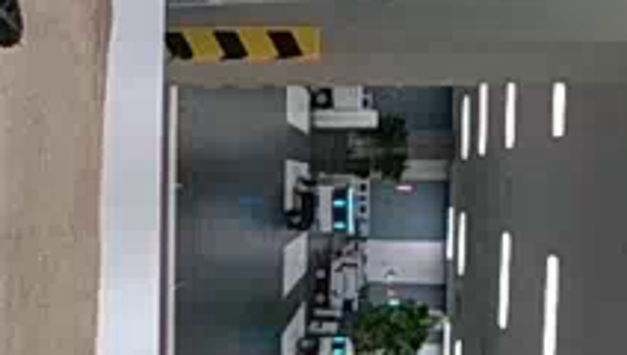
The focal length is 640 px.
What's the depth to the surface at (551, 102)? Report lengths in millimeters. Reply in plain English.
The surface at (551, 102) sits 6714 mm from the camera.
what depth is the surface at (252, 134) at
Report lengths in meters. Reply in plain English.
The estimated depth of the surface at (252, 134) from the camera is 5.099 m.
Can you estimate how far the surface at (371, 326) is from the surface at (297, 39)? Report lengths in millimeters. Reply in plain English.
The estimated distance from the surface at (371, 326) to the surface at (297, 39) is 7572 mm.
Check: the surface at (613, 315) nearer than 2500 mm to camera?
no
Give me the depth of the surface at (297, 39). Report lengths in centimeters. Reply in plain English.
The estimated depth of the surface at (297, 39) from the camera is 215.4 cm.
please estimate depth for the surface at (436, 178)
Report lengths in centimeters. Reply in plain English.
The z-distance from the camera to the surface at (436, 178) is 1066.0 cm.
